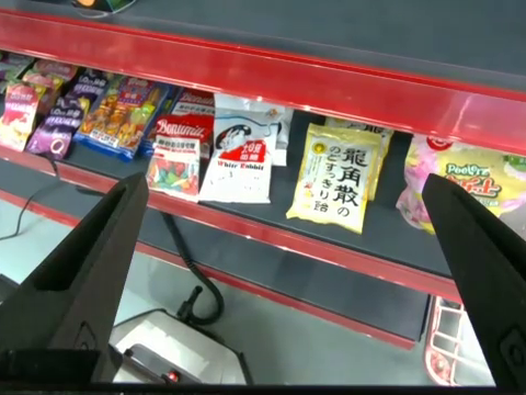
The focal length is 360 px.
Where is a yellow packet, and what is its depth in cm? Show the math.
Location: (341, 149)
Opposite edges: (301, 167), (368, 185)
Size in pixels = √((368 − 301)² + (185 − 167)²) = 69 px
Real size ≈ 12.3 cm
Distance from the camera = focal length × real size / size in pixels = 360 × 12.3 / 69 = 64.2 cm
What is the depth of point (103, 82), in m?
0.846
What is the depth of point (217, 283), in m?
1.154
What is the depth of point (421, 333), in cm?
93.0
